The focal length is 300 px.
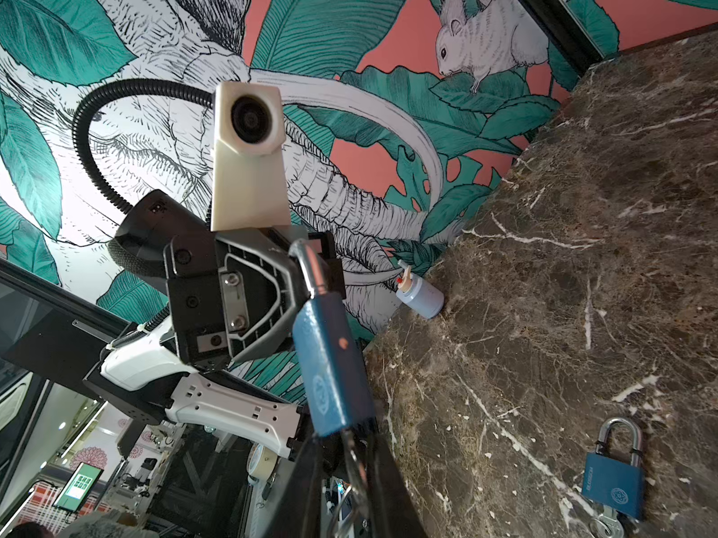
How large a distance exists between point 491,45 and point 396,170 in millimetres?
274

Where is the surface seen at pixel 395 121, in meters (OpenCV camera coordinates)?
(0.073, -0.280, 0.631)

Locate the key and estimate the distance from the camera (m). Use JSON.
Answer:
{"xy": [352, 454], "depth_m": 0.085}

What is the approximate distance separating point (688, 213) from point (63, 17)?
91.5 centimetres

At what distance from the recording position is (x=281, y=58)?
0.563 metres

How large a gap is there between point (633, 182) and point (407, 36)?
43.8cm

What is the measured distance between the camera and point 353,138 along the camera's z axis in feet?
2.067

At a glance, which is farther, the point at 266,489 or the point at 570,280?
the point at 266,489

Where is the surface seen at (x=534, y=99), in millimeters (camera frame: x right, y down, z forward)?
(358, -326, 654)

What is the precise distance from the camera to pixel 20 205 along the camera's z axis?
58.4 cm

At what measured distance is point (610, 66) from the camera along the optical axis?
548 mm

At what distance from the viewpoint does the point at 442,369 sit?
1.622ft

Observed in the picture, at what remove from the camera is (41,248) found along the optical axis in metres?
0.617

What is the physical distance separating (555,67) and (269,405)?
2.644 ft

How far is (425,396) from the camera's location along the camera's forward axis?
49.2cm

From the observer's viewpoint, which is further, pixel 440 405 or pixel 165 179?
pixel 165 179

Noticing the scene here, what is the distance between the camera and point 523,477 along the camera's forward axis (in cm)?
31.9
